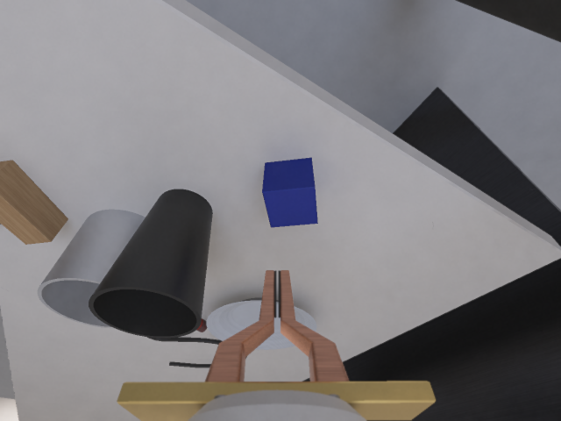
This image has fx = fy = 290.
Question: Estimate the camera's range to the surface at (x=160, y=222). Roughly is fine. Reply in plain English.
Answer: 22 cm.

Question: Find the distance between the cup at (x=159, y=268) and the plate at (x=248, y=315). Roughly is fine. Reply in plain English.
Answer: Just about 25 cm.

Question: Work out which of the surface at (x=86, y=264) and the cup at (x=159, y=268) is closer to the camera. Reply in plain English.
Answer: The cup at (x=159, y=268), it seems.

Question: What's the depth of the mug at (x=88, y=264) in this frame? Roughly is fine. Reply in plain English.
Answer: Around 23 cm.

